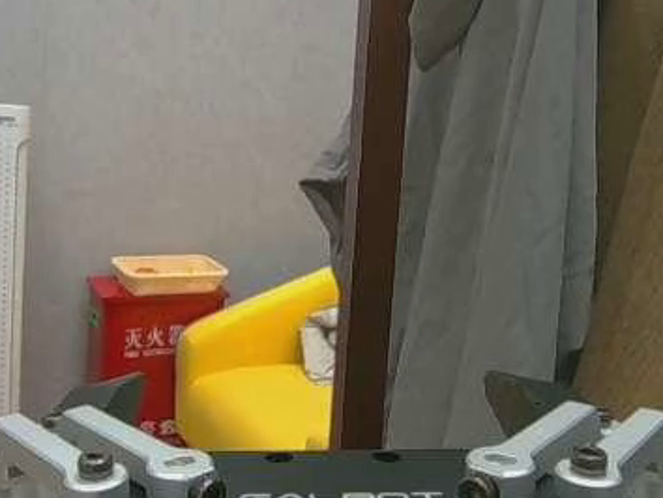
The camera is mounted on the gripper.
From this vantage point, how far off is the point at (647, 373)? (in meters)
Approximately 0.396 m.
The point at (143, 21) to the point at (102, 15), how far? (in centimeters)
Approximately 10.4 cm.
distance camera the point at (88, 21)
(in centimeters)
Approximately 160.5 cm.
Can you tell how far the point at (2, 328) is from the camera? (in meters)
Approximately 1.303 m.
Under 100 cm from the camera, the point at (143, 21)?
No.
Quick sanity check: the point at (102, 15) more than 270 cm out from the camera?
No.
